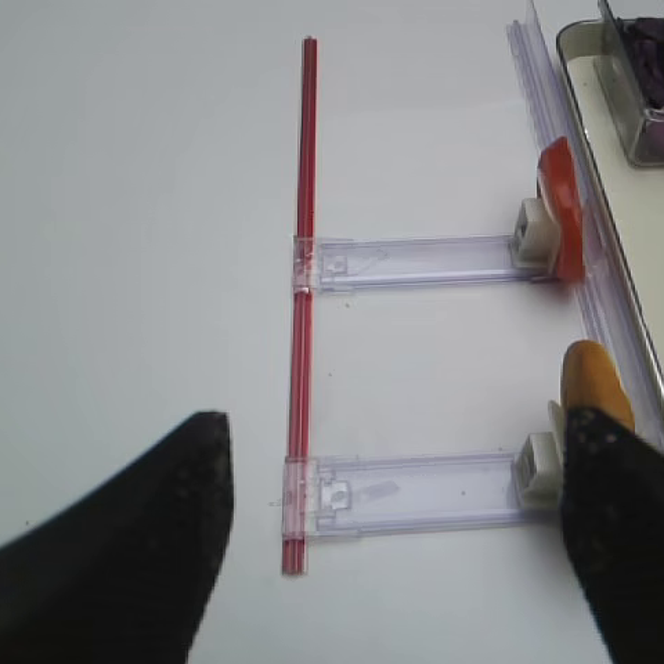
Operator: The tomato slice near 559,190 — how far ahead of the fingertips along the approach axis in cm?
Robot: About 25.7 cm
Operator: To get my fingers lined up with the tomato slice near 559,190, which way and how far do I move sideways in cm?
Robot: Right: 9.1 cm
